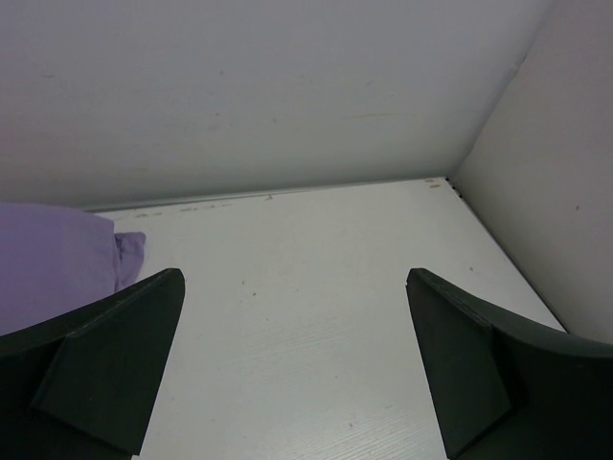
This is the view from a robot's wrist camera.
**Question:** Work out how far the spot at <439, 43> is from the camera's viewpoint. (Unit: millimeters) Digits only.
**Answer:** 645

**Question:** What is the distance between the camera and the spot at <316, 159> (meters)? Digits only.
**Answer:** 0.755

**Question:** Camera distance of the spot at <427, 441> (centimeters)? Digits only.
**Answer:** 49.9

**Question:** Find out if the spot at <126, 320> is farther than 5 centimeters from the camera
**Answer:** Yes.

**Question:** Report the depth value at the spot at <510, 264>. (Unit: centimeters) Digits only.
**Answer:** 75.9

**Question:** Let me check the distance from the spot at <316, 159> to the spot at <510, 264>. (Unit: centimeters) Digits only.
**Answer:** 45.1

